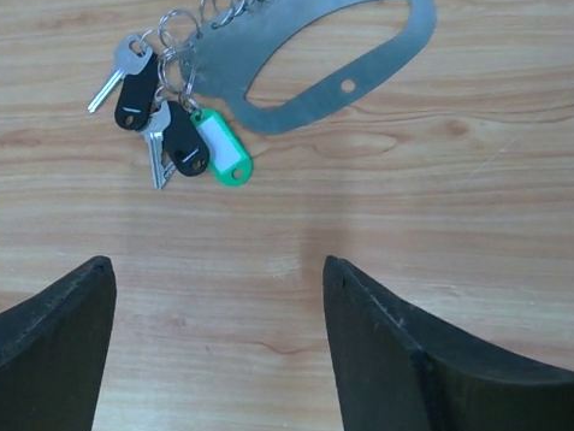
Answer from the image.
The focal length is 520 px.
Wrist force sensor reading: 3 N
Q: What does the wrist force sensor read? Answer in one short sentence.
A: The wrist force sensor reads 3 N.
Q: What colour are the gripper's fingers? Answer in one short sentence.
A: The gripper's fingers are black.
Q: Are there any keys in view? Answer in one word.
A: Yes
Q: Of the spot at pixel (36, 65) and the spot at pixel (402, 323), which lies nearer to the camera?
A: spot at pixel (402, 323)
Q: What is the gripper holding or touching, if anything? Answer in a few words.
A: Nothing at all
